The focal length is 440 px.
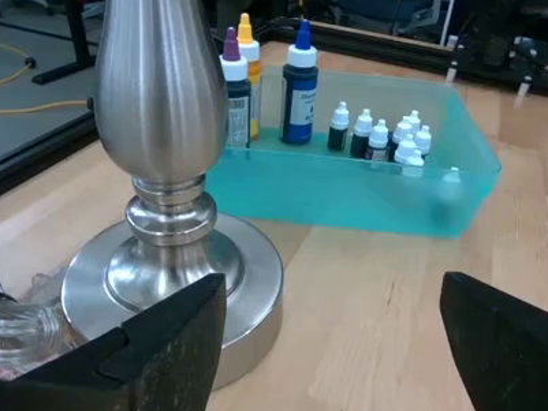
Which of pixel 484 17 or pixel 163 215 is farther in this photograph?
pixel 484 17

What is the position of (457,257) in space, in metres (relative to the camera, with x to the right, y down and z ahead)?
(0.144, 0.041, 0.339)

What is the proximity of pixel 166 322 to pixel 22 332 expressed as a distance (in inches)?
6.65

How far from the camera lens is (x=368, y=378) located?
9.77 inches

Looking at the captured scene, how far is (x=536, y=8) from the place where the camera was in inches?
23.46

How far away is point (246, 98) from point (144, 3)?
25.4 cm

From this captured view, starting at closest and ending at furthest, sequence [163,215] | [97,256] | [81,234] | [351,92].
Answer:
1. [163,215]
2. [97,256]
3. [81,234]
4. [351,92]

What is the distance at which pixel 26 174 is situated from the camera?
39.2cm

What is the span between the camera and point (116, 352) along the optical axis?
0.214 feet

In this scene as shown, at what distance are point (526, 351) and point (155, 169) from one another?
158 mm

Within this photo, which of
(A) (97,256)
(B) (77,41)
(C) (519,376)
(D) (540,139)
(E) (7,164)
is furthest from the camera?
(B) (77,41)

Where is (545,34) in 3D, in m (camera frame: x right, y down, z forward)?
(0.550, -0.346, 0.869)

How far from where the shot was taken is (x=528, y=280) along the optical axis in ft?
1.051

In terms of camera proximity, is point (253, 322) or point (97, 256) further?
point (97, 256)

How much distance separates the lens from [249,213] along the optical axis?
364 mm

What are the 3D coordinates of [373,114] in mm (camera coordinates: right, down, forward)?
(103, -94, 452)

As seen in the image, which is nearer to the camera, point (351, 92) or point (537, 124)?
point (351, 92)

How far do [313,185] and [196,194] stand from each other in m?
0.137

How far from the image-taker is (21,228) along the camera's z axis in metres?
0.340

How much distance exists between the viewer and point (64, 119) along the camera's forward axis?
90.80 inches

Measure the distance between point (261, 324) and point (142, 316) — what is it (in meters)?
0.169

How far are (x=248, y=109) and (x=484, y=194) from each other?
0.226 metres

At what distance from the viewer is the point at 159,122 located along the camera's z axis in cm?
18.3
